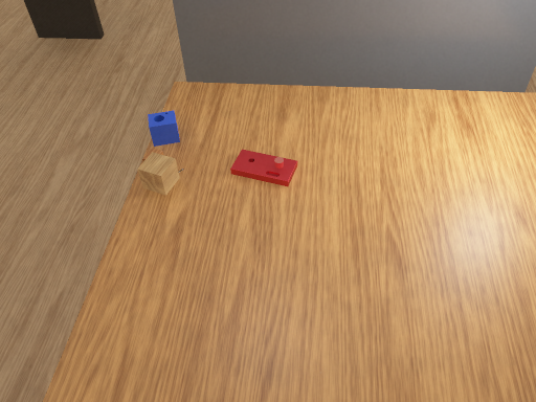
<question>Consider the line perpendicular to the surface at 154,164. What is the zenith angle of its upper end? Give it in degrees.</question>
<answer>0</answer>
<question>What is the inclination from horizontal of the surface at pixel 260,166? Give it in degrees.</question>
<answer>0</answer>
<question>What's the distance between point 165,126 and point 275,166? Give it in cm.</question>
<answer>29.6</answer>
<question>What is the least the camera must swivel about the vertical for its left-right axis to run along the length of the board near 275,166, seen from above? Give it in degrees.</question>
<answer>19</answer>
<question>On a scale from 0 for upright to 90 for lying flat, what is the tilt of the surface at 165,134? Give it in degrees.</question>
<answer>0</answer>
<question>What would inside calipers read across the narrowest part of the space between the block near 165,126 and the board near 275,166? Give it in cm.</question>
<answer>17.0</answer>
